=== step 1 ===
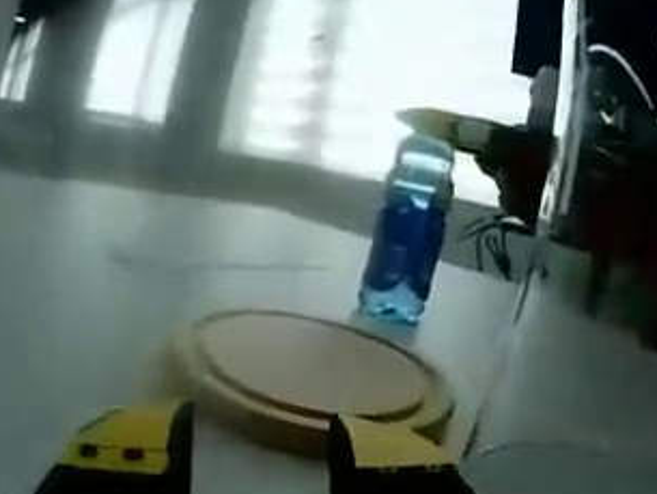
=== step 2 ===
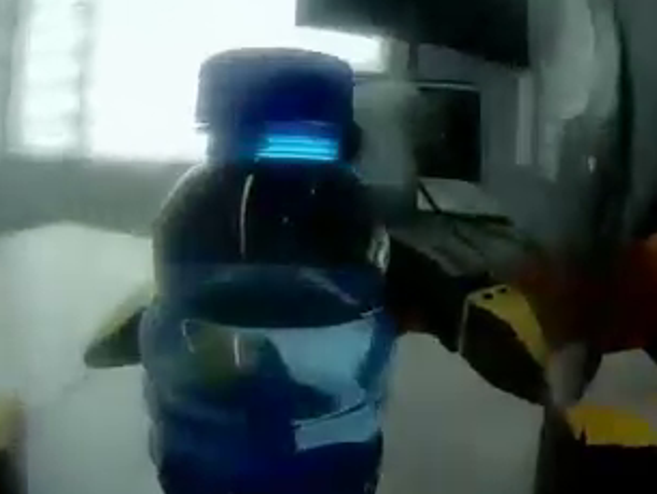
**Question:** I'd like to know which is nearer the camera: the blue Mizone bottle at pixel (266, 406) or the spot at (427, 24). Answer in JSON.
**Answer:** {"answer": "blue Mizone bottle at pixel (266, 406)"}

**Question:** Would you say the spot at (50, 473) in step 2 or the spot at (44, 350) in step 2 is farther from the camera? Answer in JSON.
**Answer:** {"answer": "spot at (44, 350) in step 2"}

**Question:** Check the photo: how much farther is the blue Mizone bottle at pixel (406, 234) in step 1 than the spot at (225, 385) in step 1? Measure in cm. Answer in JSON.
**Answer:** {"answer_cm": 22.4}

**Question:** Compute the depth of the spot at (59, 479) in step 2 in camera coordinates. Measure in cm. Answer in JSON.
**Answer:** {"answer_cm": 22.0}

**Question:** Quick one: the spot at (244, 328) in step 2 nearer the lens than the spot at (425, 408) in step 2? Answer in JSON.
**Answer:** {"answer": true}

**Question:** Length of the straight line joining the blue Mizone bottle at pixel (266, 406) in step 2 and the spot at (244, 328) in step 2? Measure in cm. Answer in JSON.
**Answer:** {"answer_cm": 1.7}

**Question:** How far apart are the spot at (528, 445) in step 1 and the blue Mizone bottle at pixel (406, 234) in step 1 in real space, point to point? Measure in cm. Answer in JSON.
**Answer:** {"answer_cm": 24.8}

